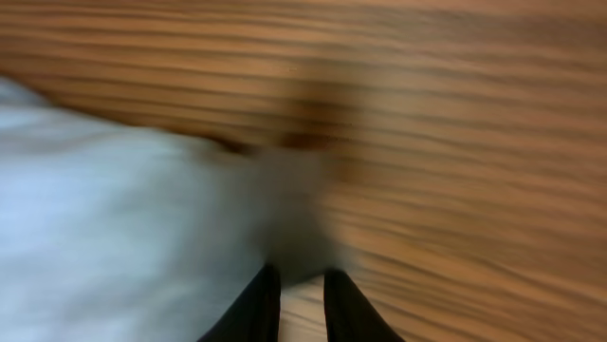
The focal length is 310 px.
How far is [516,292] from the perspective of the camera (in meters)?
0.134

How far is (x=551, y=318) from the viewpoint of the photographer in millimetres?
135

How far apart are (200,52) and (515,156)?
13.7 centimetres

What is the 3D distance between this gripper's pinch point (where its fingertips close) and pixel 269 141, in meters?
0.062

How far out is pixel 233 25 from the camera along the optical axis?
0.415ft

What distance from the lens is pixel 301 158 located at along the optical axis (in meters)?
0.132

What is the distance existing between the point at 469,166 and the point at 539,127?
0.031 metres

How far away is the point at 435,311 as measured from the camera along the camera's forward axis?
140 millimetres

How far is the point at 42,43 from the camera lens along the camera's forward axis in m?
0.135

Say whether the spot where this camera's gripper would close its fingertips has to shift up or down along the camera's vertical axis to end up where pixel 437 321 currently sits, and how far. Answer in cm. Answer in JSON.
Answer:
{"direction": "down", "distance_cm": 3.5}

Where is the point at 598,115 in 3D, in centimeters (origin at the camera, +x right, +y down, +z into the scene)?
(11.7, -2.1, 12.0)

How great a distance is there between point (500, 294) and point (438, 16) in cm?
12.1

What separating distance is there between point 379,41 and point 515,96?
0.058 m

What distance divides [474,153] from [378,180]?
41mm

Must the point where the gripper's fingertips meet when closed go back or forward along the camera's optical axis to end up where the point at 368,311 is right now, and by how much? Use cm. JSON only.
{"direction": "back", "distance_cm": 3.0}

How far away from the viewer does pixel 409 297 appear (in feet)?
0.458

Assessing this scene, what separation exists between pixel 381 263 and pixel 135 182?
10.8 cm

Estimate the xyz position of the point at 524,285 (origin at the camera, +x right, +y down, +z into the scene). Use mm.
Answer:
(98, 51, 133)

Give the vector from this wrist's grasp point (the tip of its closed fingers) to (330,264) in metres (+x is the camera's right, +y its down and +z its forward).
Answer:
(0.013, 0.007, 0.042)

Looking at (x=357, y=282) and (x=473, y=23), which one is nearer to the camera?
(x=473, y=23)

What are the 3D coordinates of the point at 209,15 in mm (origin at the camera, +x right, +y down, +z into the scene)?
(-38, -64, 127)

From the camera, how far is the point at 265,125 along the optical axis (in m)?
0.132

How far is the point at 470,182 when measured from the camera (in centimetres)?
12.8
